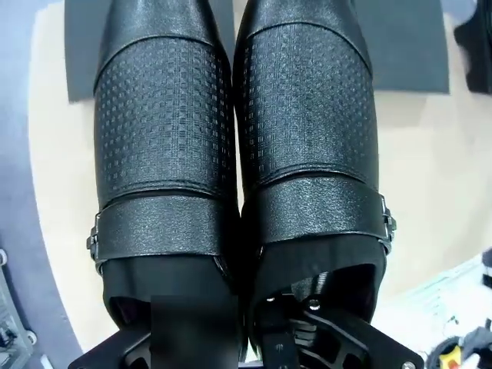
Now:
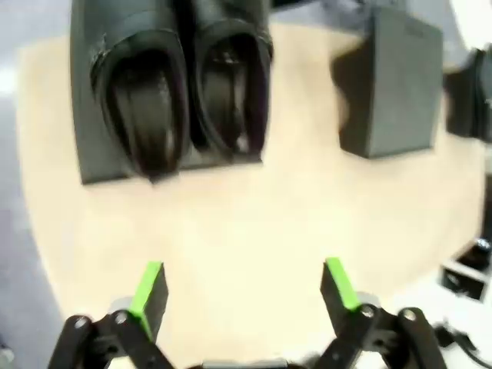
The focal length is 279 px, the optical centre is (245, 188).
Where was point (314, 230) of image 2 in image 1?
hidden
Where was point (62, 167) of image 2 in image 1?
[60, 102]
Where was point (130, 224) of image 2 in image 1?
hidden
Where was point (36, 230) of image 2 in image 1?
[31, 159]
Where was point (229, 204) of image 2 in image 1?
hidden
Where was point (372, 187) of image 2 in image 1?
[384, 138]
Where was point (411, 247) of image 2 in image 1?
[443, 221]
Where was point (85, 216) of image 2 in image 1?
[73, 145]
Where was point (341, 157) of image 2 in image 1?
hidden
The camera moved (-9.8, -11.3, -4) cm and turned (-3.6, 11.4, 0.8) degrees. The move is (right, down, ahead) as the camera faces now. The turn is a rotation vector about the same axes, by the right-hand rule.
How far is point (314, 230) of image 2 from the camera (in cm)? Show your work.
Match in image 1: hidden, so can't triangulate
Estimated depth ~ 45.9 cm
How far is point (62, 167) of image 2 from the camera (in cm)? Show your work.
Match in image 1: (60, 102)
Lens distortion: too large to triangulate
Estimated depth ~ 30.3 cm
